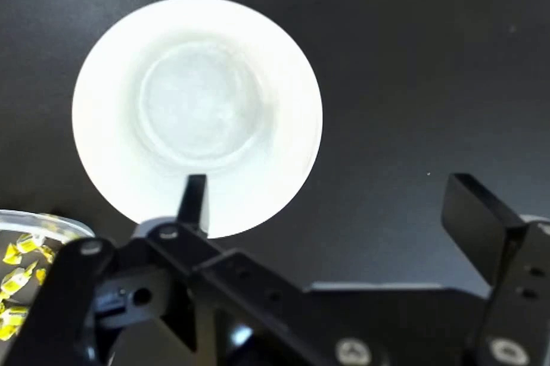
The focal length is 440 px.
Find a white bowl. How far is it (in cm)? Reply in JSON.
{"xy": [198, 102], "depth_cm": 35.7}
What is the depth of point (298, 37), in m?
0.35
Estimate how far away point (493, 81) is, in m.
0.37
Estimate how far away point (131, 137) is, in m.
0.34
